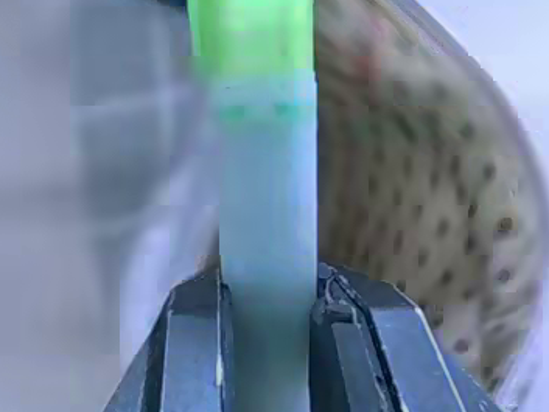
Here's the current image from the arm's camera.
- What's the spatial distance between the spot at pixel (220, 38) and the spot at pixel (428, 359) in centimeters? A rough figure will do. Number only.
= 5
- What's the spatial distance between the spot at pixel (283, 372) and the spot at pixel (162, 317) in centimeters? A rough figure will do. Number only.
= 2
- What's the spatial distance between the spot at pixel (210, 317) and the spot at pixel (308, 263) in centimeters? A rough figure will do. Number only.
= 2
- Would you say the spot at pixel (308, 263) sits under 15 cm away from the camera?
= Yes.
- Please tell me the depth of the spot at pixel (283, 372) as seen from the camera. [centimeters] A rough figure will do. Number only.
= 9
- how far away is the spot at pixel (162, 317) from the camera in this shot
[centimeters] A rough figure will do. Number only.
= 8
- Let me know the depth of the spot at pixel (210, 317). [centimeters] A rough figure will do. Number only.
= 7
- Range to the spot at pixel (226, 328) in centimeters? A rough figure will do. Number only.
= 8
